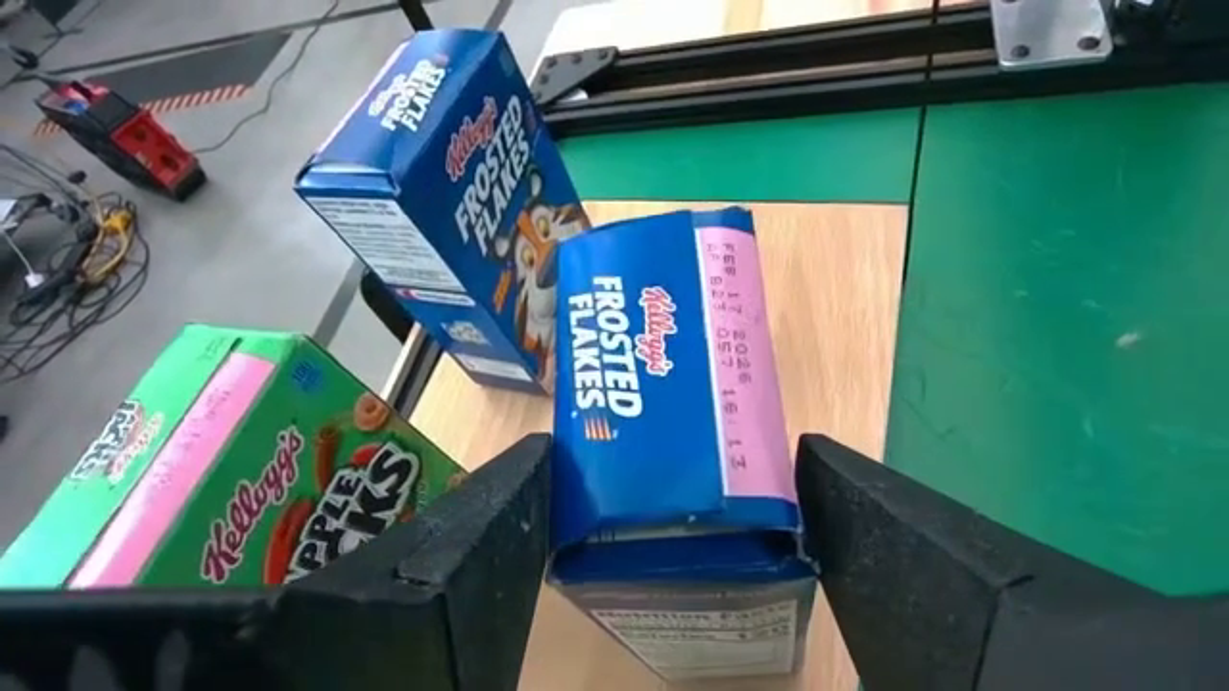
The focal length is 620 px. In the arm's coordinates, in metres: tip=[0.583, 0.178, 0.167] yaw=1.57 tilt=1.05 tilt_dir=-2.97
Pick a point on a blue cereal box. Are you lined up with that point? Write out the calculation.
Blue cereal box: at (433, 181)
Where the gripper would land, going straight down: (677, 459)
Offset right in the picture ≈ -0.064 m
Offset up in the picture ≈ 0.095 m
Picture right, in the arm's axes = (cos(yaw), sin(yaw)) = (cos(1.57), sin(1.57)) = (0.001, 1.000)
Picture up, in the arm's axes = (-sin(yaw), cos(yaw)) = (-1.000, 0.001)
Move = offset right * picture right + offset up * picture up = -0.064 * (0.001, 1.000) + 0.095 * (-1.000, 0.001) = (-0.095, -0.064) m
New position = tip + move = (0.583, 0.178) + (-0.095, -0.064) = (0.488, 0.114) m
Distance to move = sqrt((-0.095)^2 + (-0.064)^2) = 0.115 m
Lined up (within 0.02 m)? 0.115 >= 0.02, so no
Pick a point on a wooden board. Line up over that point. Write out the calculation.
Wooden board: at (830, 242)
Where the gripper would land, going straight down: (677, 459)
Offset right in the picture ≈ 0.053 m
Offset up in the picture ≈ 0.150 m
Picture right, in the arm's axes = (cos(yaw), sin(yaw)) = (cos(1.57), sin(1.57)) = (0.001, 1.000)
Picture up, in the arm's axes = (-sin(yaw), cos(yaw)) = (-1.000, 0.001)
Move = offset right * picture right + offset up * picture up = 0.053 * (0.001, 1.000) + 0.150 * (-1.000, 0.001) = (-0.150, 0.053) m
New position = tip + move = (0.583, 0.178) + (-0.150, 0.053) = (0.433, 0.231) m
Distance to move = sqrt((-0.150)^2 + 0.053^2) = 0.159 m
Lined up already (within 0.02 m)? 0.159 >= 0.02, so no
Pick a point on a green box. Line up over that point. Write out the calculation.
Green box: at (254, 467)
Where the gripper would land, going straight down: (677, 459)
Offset right in the picture ≈ -0.094 m
Offset up in the picture ≈ 0.012 m
Picture right, in the arm's axes = (cos(yaw), sin(yaw)) = (cos(1.57), sin(1.57)) = (0.001, 1.000)
Picture up, in the arm's axes = (-sin(yaw), cos(yaw)) = (-1.000, 0.001)
Move = offset right * picture right + offset up * picture up = -0.094 * (0.001, 1.000) + 0.012 * (-1.000, 0.001) = (-0.012, -0.094) m
New position = tip + move = (0.583, 0.178) + (-0.012, -0.094) = (0.571, 0.084) m
Distance to move = sqrt((-0.012)^2 + (-0.094)^2) = 0.095 m
Lined up already (within 0.02 m)? 0.095 >= 0.02, so no
